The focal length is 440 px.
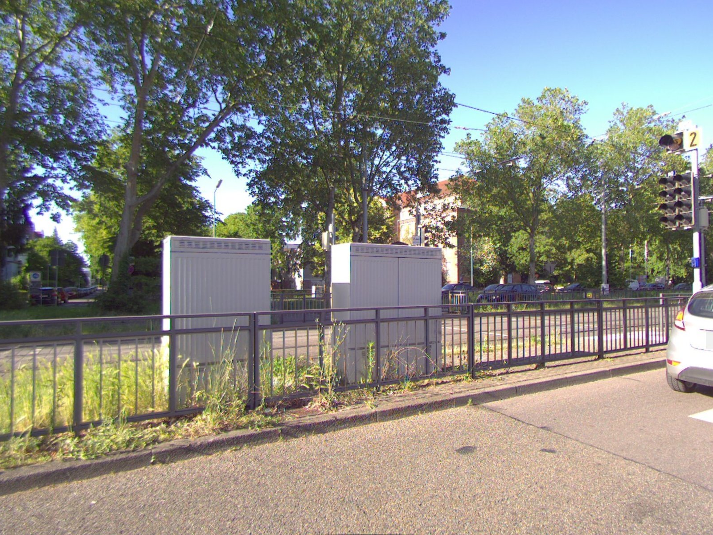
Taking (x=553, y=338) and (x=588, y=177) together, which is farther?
(x=588, y=177)

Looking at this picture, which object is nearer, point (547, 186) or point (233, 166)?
point (233, 166)

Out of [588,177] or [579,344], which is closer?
[579,344]

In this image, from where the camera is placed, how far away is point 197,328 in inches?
160

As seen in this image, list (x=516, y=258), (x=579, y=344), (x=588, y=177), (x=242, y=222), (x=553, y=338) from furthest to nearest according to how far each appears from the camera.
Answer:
(x=242, y=222) > (x=516, y=258) > (x=588, y=177) > (x=553, y=338) > (x=579, y=344)

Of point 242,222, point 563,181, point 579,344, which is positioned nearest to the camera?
point 579,344

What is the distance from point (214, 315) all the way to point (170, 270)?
592 millimetres

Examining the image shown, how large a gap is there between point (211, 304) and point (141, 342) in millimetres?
6074

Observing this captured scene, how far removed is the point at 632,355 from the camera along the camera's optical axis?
694cm

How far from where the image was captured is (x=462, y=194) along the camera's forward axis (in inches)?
1519

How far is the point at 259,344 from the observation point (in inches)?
356

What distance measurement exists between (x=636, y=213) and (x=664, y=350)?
1666 inches

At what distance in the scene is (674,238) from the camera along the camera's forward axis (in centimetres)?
5297

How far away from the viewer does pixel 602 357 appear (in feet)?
22.2

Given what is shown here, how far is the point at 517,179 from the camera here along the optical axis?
3576 centimetres

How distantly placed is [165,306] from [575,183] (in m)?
46.8

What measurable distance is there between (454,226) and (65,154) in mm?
23482

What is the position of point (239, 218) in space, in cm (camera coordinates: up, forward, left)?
(739, 6916, 1823)

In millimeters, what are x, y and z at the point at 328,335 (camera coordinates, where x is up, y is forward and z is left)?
(-801, 5371, 341)

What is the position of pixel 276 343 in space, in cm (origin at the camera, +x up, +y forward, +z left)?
(-151, 915, 165)

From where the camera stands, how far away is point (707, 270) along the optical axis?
49.5 metres

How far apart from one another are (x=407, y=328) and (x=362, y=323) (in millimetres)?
687

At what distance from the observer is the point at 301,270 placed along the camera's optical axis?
6720cm
